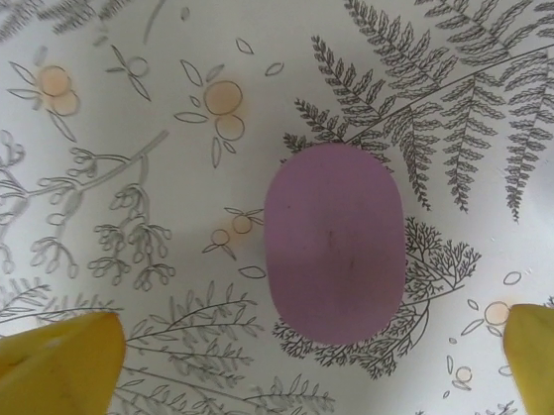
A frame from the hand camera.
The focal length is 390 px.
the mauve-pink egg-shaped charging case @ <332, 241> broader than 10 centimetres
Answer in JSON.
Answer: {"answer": false}
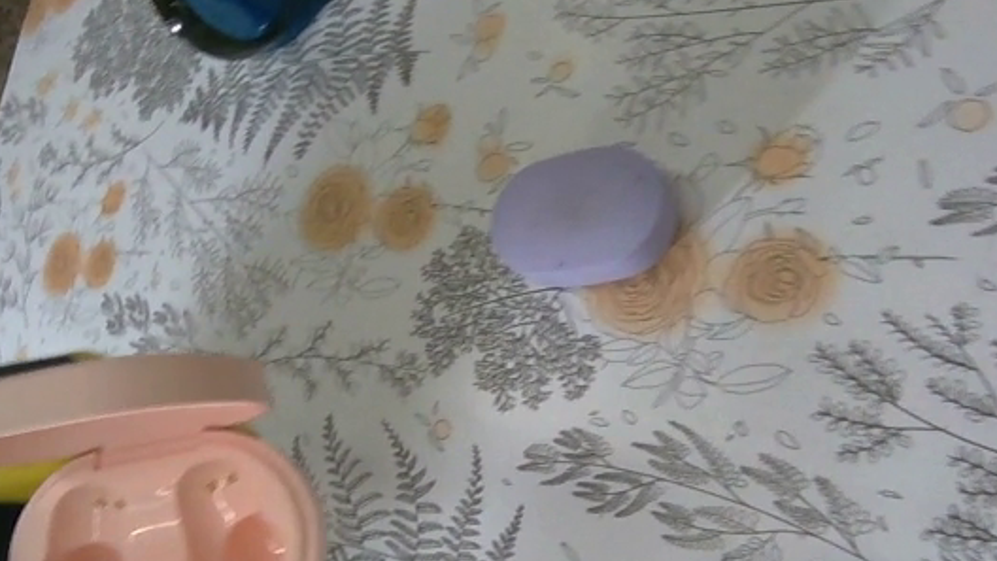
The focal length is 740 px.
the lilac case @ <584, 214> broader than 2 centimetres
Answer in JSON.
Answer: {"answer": true}
